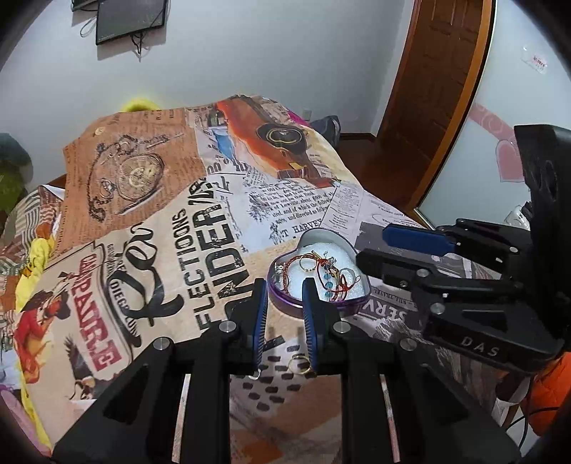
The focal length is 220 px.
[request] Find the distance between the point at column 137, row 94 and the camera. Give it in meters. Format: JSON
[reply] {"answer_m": 0.849}
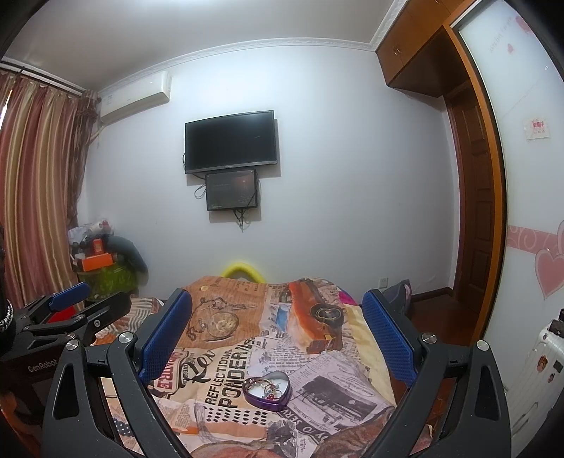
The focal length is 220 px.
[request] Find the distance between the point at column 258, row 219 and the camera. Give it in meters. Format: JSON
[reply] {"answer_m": 1.637}
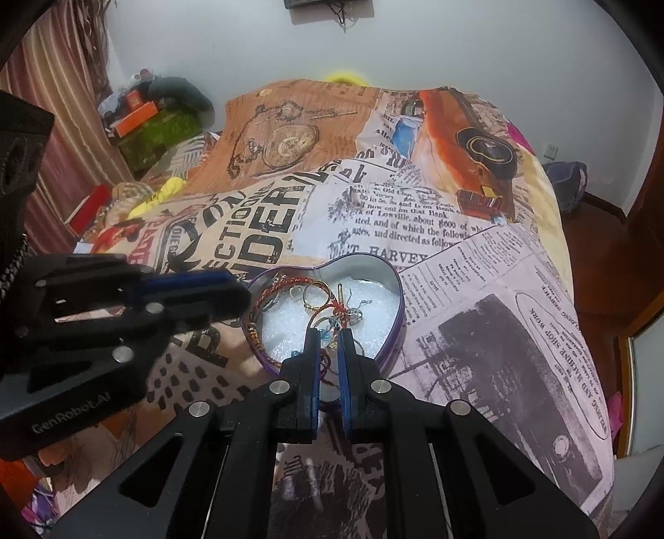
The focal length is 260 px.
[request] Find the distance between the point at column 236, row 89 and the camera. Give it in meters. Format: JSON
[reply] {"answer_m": 1.180}
